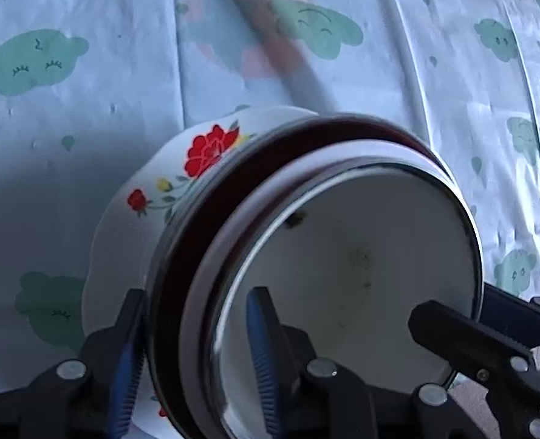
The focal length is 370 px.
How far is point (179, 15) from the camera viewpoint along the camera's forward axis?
196 mm

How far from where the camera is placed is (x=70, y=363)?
73mm

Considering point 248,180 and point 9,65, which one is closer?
point 248,180

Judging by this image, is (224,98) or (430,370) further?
(224,98)

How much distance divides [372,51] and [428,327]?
0.612 ft

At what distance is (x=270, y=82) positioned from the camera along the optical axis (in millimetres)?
211

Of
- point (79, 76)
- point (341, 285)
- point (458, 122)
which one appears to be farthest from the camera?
point (458, 122)

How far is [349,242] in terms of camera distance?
151mm

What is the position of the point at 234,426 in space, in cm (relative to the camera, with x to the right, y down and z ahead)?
(-0.8, 6.3, 10.0)

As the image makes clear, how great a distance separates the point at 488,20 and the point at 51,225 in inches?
15.81

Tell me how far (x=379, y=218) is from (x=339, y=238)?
1.9 centimetres

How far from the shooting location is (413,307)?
0.138 m

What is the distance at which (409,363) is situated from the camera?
141 millimetres

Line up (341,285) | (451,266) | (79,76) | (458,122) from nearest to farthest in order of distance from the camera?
(451,266), (341,285), (79,76), (458,122)

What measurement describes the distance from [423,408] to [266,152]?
0.241 ft

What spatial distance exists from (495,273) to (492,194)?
2.48 inches

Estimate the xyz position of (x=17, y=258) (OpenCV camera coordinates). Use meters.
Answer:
(-0.136, 0.023, 0.168)

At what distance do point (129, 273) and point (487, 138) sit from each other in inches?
11.10

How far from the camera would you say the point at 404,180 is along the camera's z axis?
0.407ft

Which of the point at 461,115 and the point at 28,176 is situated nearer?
the point at 28,176

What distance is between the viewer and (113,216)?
0.469ft

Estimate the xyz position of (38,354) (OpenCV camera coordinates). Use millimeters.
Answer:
(-127, 79, 170)

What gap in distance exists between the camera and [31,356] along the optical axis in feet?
0.553
